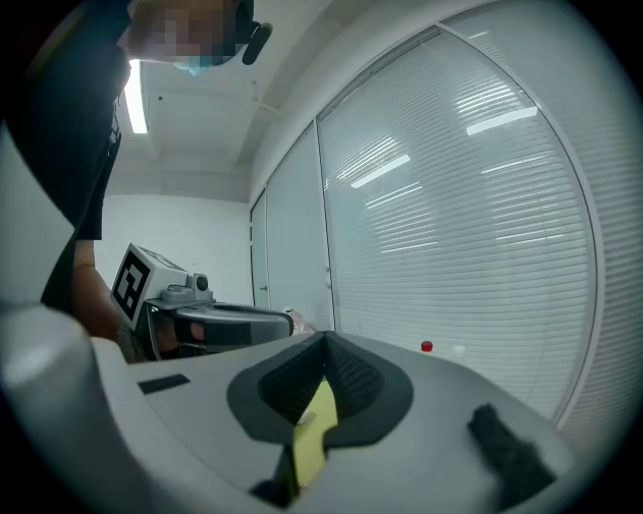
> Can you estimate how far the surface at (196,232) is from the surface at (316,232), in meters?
Looks like 2.279 meters.
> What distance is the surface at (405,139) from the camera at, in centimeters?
Its depth is about 51.7 centimeters.
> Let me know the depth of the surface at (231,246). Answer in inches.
Looks like 94.6 inches.
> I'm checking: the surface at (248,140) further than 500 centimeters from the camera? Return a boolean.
False
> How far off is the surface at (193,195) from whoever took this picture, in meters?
Roughly 2.086 meters from the viewpoint.
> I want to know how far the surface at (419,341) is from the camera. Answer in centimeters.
Depth: 50.1 centimeters.
